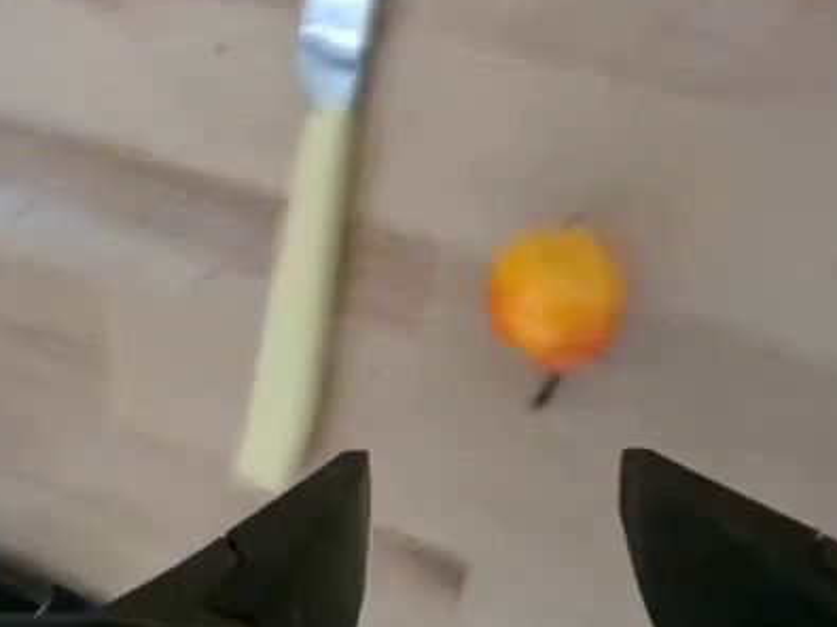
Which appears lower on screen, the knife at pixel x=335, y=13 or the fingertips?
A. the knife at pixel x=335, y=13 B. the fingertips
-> B. the fingertips
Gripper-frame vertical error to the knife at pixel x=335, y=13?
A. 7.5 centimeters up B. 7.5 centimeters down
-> A. 7.5 centimeters up
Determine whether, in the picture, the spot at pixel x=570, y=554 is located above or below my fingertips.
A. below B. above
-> A. below
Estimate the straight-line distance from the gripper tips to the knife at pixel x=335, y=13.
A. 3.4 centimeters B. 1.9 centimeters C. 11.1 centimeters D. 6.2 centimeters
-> C. 11.1 centimeters
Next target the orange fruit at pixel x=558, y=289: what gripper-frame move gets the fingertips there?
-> 1.7 centimeters right, 1.9 centimeters up and 4.3 centimeters forward
